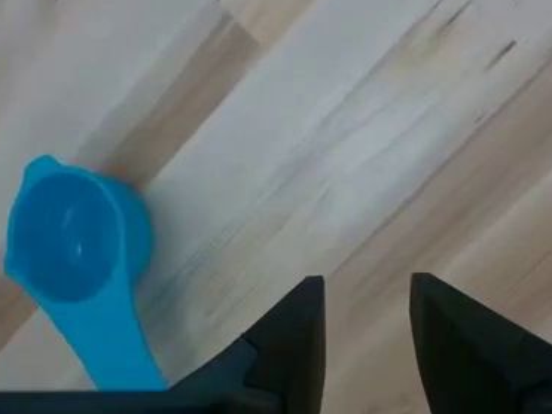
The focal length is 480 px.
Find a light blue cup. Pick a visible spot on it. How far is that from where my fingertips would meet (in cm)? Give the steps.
Where the fingertips would meet: at (366, 297), depth ≈ 11.0 cm
Light blue cup: at (72, 243), depth ≈ 25.4 cm
Ahead = object depth - fingertip depth = 25.4 - 11.0 = 14.4 cm
Right of the fingertips ≈ -14.2 cm
Down from the fingertips ≈ -0.3 cm
Distance = √(ahead² + right² + down²) = √(14.4² + (-14.2)² + (-0.3)²) = 20.2 cm
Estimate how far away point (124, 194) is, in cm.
23.2
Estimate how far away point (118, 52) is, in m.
0.26
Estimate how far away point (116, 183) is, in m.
0.24
